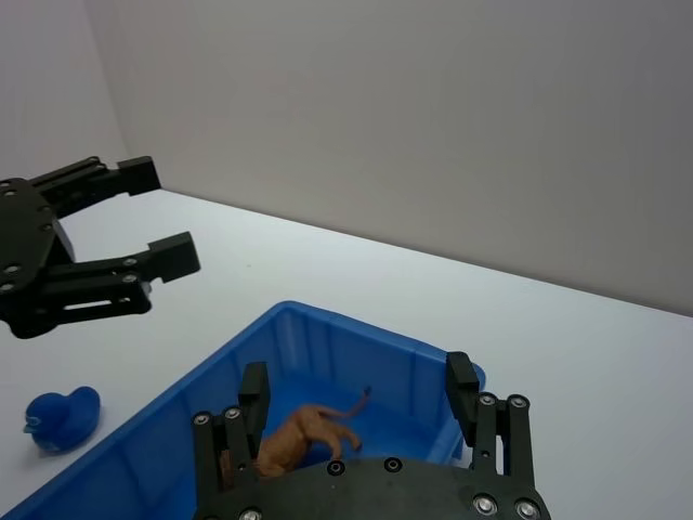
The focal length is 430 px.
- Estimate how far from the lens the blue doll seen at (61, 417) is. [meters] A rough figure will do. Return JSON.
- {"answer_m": 0.32}
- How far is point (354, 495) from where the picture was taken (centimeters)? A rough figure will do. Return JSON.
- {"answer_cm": 10}
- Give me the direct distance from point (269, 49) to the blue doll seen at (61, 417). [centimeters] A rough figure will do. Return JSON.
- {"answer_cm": 47}
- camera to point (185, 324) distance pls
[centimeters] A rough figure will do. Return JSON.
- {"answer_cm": 47}
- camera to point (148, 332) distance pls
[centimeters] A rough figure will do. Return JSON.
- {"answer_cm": 46}
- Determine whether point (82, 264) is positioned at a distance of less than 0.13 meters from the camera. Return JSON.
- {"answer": false}
